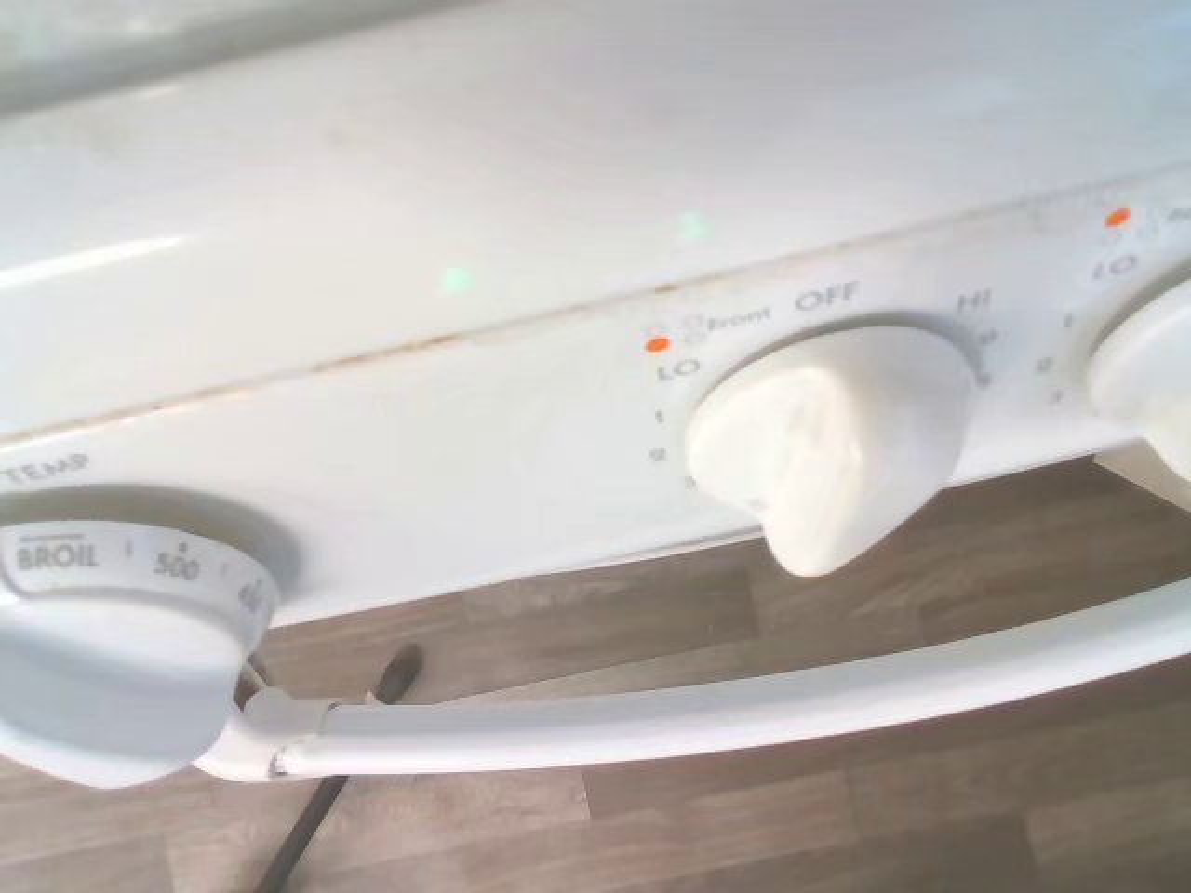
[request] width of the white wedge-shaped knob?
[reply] about 4.7 centimeters
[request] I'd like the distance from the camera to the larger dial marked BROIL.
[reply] about 18.0 centimeters
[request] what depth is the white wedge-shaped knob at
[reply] about 17.3 centimeters
